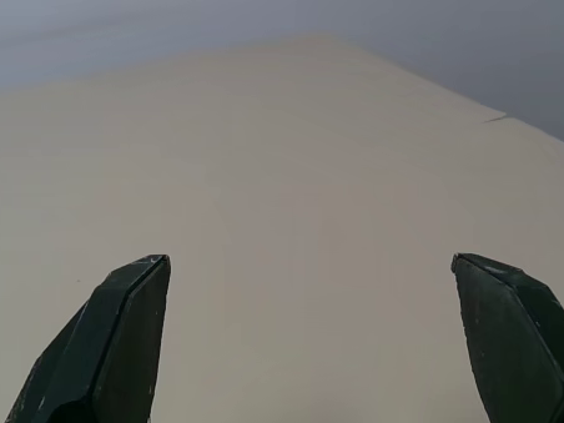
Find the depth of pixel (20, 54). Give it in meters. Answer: Somewhere near 0.651 m.
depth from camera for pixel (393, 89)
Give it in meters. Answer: 0.570 m.
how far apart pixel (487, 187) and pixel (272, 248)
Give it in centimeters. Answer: I get 16.3 cm.
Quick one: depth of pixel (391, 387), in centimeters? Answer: It's roughly 20.9 cm from the lens.
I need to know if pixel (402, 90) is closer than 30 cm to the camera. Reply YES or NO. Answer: NO
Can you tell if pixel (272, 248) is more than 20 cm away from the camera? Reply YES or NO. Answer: YES
